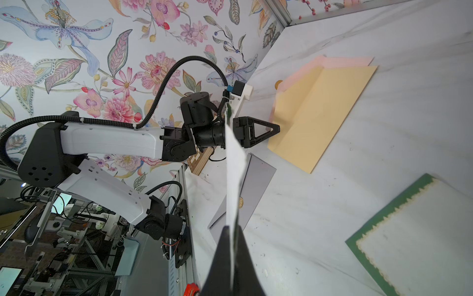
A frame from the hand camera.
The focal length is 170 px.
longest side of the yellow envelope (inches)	8.7
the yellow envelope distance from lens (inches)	14.6
